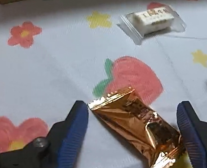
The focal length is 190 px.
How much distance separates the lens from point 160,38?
170 millimetres

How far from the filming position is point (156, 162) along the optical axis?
10.3 cm

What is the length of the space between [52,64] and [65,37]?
3.2 cm

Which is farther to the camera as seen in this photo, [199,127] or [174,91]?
[174,91]

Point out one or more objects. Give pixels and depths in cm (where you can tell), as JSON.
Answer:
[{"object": "clear wrapper", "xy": [153, 22]}, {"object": "orange foil snack packet", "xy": [141, 127], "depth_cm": 11.4}]

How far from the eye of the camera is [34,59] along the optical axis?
152mm

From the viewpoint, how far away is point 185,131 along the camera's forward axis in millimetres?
98

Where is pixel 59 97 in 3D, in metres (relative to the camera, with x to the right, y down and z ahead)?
(-0.033, 0.010, 0.136)

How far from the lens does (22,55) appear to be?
0.15 m

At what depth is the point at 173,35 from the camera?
173 millimetres

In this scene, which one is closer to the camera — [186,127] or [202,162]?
[202,162]

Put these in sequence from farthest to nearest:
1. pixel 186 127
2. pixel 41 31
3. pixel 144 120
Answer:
pixel 41 31, pixel 144 120, pixel 186 127

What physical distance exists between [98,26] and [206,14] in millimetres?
137

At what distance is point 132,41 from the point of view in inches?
6.58

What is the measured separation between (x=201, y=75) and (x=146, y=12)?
0.08 m

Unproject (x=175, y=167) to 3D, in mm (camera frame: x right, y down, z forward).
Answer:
(45, 57, 111)

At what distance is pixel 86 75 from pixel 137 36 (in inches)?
2.52

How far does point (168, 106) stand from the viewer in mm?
134
